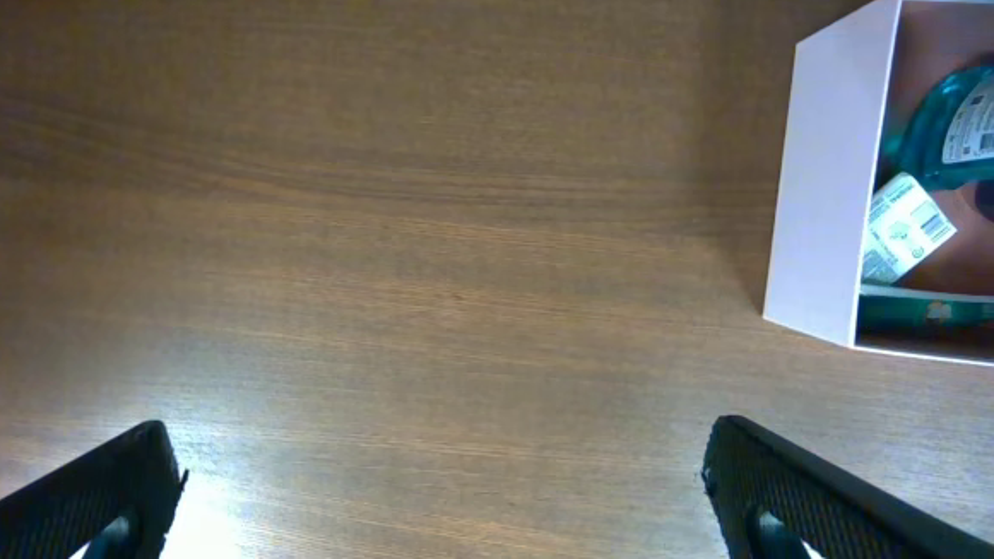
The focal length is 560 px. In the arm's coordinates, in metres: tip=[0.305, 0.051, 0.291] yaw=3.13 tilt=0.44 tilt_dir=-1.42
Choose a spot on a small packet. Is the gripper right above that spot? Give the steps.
Small packet: at (912, 228)
Going straight down, the gripper lands at: (477, 290)
Gap right in the image ~ 0.274 m
Gap up in the image ~ 0.048 m
Image right, in the arm's axes = (cos(yaw), sin(yaw)) = (cos(3.13), sin(3.13)) = (-1.000, 0.012)
Image up, in the arm's axes = (-sin(yaw), cos(yaw)) = (-0.012, -1.000)
Move = gap right * image right + gap up * image up = 0.274 * (-1.000, 0.012) + 0.048 * (-0.012, -1.000) = (-0.275, -0.045) m
Goal = tip + move = (0.305, 0.051) + (-0.275, -0.045) = (0.030, 0.006) m
Distance to move = sqrt((-0.275)**2 + (-0.045)**2) = 0.279 m
Lined up (within 0.02 m)? 0.279 >= 0.02, so no
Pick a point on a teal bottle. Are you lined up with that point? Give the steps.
Teal bottle: at (943, 151)
Going straight down, the gripper lands at: (477, 290)
Gap right in the image ~ 0.282 m
Gap up in the image ~ 0.094 m
Image right, in the arm's axes = (cos(yaw), sin(yaw)) = (cos(3.13), sin(3.13)) = (-1.000, 0.012)
Image up, in the arm's axes = (-sin(yaw), cos(yaw)) = (-0.012, -1.000)
Move = gap right * image right + gap up * image up = 0.282 * (-1.000, 0.012) + 0.094 * (-0.012, -1.000) = (-0.283, -0.091) m
Goal = tip + move = (0.305, 0.051) + (-0.283, -0.091) = (0.022, -0.040) m
Distance to move = sqrt((-0.283)**2 + (-0.091)**2) = 0.297 m
Lined up (within 0.02 m)? 0.297 >= 0.02, so no
